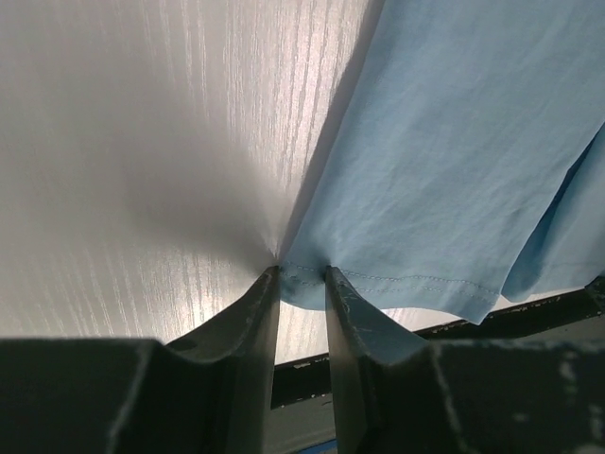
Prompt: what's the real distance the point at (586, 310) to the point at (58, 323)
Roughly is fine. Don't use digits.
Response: Three hundred forty-two millimetres

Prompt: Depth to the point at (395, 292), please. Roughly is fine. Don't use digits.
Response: One hundred seventy-three millimetres

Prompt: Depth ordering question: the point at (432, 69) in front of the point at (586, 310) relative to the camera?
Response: Yes

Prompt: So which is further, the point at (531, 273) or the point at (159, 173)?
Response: The point at (531, 273)

